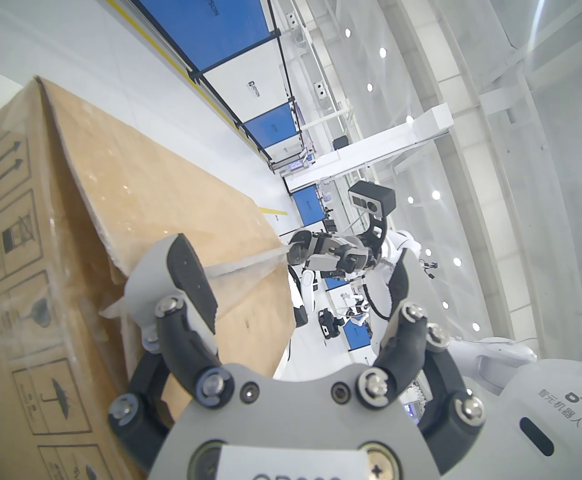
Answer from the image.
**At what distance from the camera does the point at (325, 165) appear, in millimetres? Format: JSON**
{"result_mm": 5468}

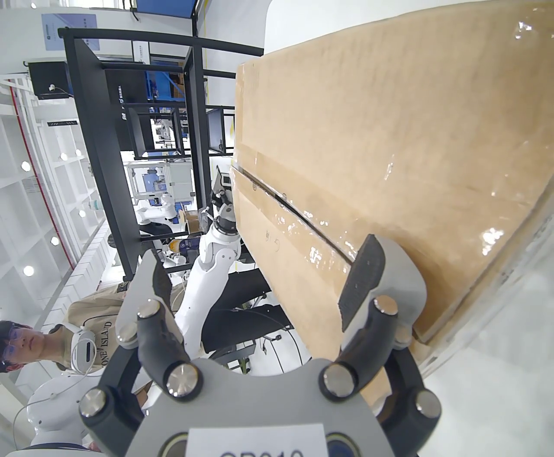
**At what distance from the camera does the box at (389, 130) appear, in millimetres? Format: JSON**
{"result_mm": 92}

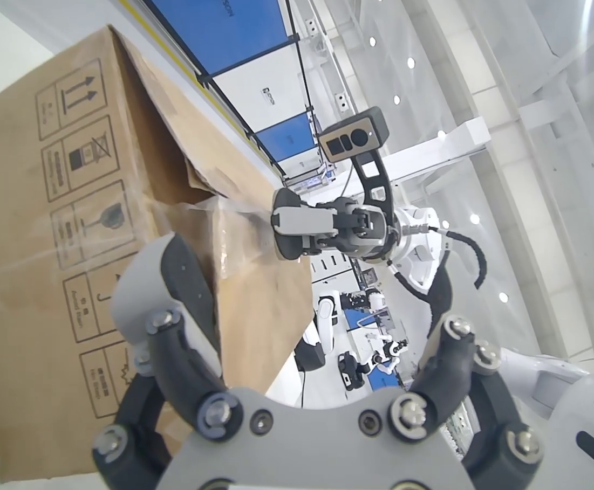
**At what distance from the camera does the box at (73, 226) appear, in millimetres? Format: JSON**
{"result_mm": 125}

